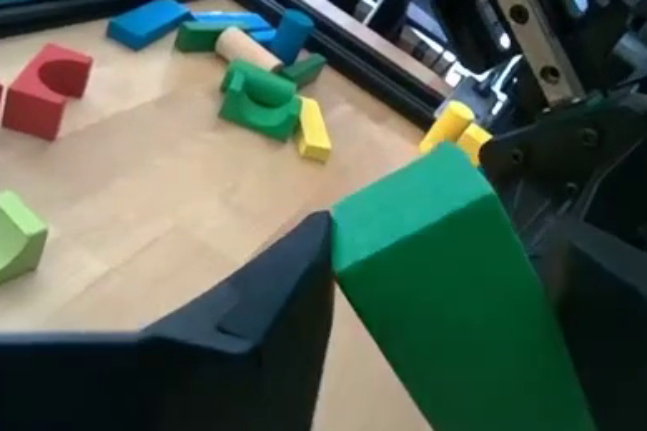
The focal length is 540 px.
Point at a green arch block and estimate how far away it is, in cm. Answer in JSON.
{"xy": [444, 293], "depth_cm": 9.0}
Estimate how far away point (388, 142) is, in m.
0.532
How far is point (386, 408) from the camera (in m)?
0.297
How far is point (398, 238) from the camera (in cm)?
8.8
